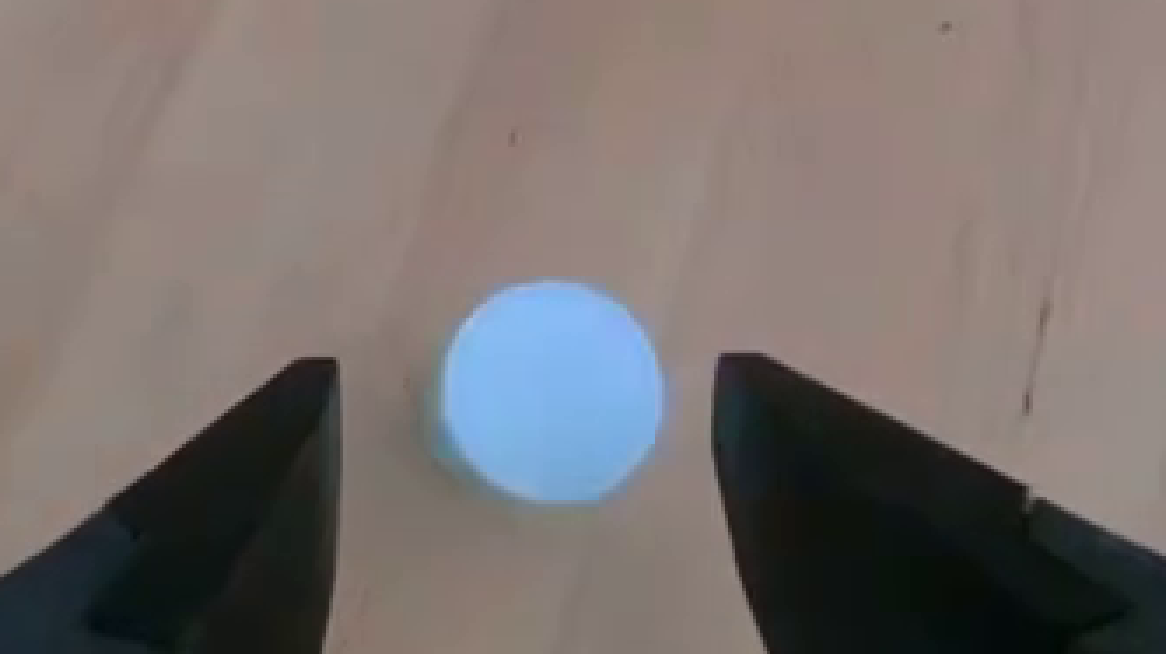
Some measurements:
The true width of the white cap is 1.0 inches.
The depth of the white cap is 5.3 inches.
